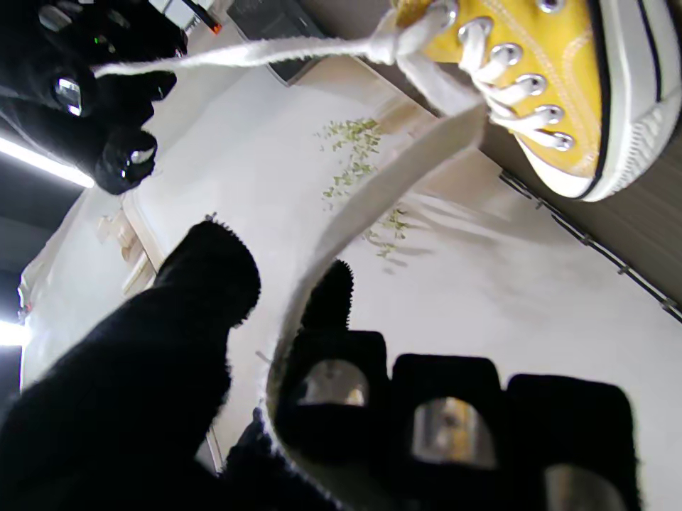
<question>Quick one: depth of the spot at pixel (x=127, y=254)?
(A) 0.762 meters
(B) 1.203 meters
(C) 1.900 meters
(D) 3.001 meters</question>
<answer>A</answer>
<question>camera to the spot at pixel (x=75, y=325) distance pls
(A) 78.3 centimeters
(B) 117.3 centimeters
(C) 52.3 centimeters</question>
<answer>A</answer>
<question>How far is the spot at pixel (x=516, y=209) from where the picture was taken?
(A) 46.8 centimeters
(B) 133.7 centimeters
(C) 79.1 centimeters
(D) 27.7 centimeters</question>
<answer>A</answer>
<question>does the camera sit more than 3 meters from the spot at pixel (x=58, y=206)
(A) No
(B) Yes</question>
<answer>B</answer>
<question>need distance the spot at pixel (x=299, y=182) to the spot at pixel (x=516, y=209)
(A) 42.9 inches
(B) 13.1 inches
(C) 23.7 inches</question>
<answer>B</answer>
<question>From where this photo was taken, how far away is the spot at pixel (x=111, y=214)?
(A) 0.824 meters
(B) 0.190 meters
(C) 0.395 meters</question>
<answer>A</answer>
